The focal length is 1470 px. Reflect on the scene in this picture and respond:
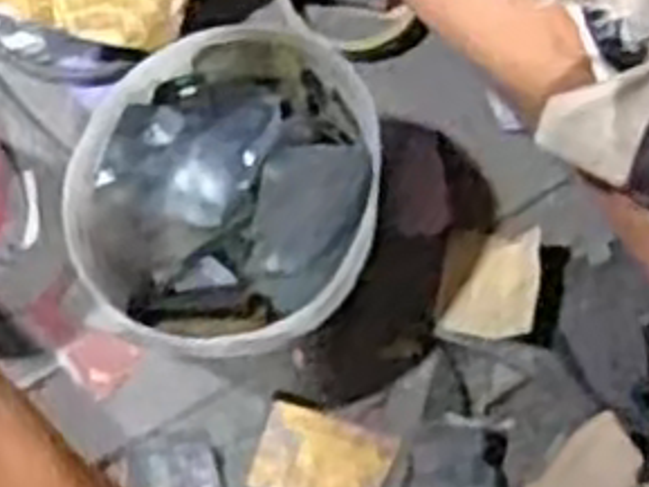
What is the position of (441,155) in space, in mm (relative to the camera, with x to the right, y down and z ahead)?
(66, -50, 832)

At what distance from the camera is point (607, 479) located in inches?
27.96

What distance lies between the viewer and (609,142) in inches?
24.87

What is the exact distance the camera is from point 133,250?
0.781m

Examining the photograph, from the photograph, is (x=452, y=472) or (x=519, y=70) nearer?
(x=519, y=70)

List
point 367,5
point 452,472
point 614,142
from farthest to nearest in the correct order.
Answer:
point 367,5 > point 452,472 > point 614,142

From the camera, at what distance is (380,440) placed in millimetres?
798

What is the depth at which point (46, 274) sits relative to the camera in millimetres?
832

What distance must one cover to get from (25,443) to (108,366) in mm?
555

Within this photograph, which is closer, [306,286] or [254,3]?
[306,286]

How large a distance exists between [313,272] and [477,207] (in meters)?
0.112

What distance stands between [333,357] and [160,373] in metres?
0.094

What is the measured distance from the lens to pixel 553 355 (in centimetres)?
79.3

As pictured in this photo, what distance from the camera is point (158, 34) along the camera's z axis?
814mm

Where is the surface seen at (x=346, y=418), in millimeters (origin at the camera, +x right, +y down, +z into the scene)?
(13, 95, 807)

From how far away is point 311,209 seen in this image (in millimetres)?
770

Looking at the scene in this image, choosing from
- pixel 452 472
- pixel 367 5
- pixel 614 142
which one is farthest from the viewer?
pixel 367 5

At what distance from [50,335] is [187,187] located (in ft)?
0.371

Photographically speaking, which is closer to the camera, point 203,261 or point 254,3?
point 203,261

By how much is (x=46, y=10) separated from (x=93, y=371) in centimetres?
19.7

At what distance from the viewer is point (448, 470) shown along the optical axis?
2.507ft

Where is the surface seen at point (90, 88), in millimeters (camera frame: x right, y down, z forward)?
(-132, -88, 845)
